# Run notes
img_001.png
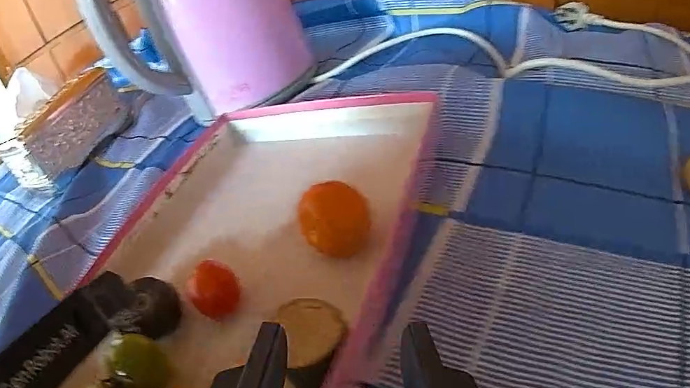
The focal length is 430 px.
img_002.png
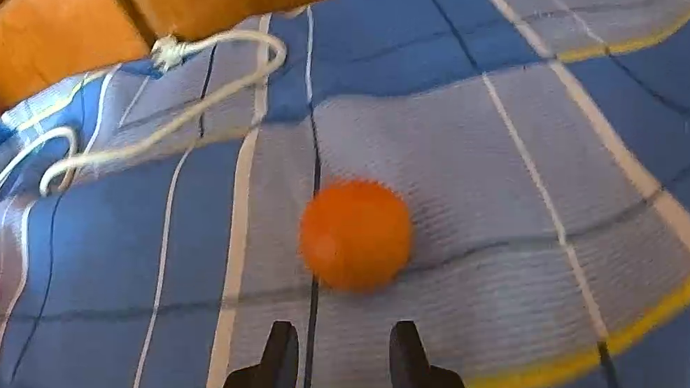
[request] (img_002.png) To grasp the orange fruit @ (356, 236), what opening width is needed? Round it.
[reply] Roughly 0.04 m
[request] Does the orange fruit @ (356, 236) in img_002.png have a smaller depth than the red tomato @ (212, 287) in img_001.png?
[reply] Yes
